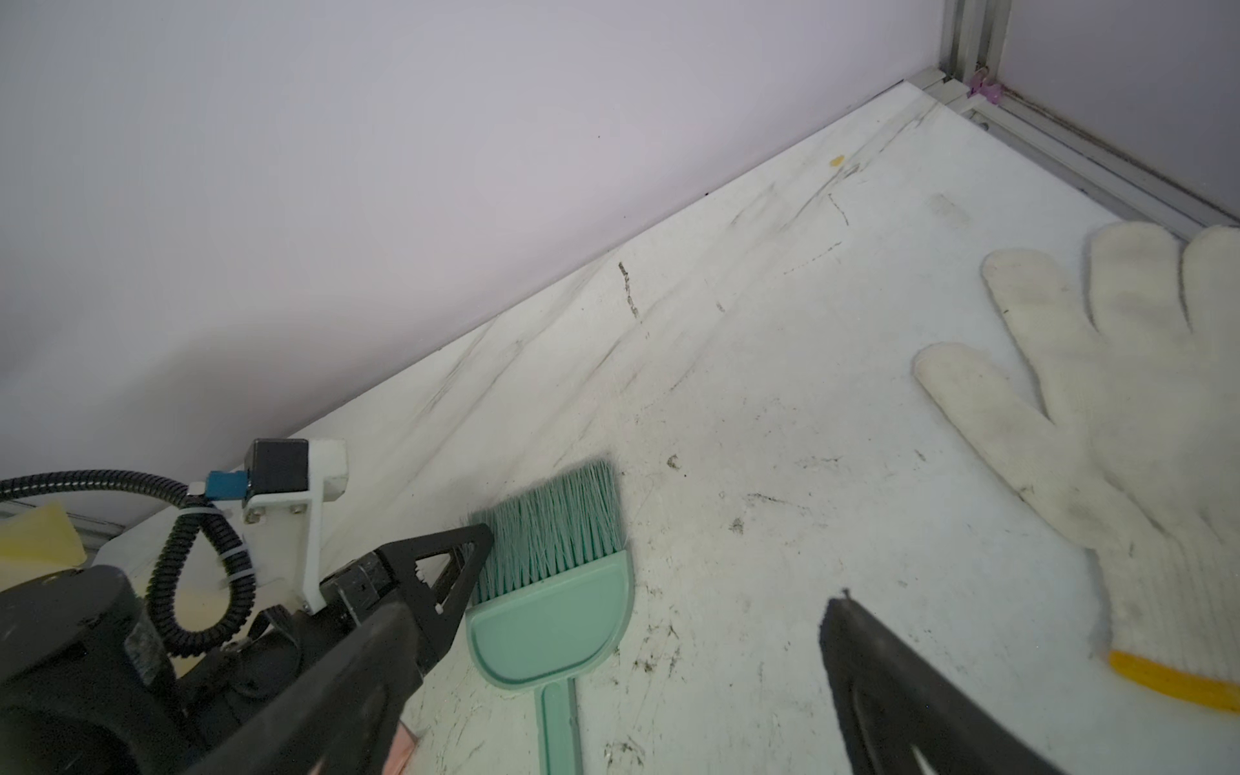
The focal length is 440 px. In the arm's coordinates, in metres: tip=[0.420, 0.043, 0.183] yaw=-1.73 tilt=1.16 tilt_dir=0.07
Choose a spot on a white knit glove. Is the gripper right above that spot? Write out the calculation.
White knit glove: at (1106, 436)
Going straight down, the gripper lands at: (763, 675)
Error right in the picture ≈ 0.168 m
Error up in the picture ≈ 0.078 m
Picture right, in the arm's axes = (cos(yaw), sin(yaw)) = (cos(-1.73), sin(-1.73)) = (-0.159, -0.987)
Picture up, in the arm's axes = (-sin(yaw), cos(yaw)) = (0.987, -0.159)
Move = error right × picture right + error up × picture up = 0.168 × (-0.159, -0.987) + 0.078 × (0.987, -0.159) = (0.050, -0.178) m
New position = tip + move = (0.420, 0.043) + (0.050, -0.178) = (0.470, -0.135) m
Distance to move = √(0.050² + (-0.178)²) = 0.185 m
Lined up (within 0.02 m)? 0.185 ≥ 0.02, so no
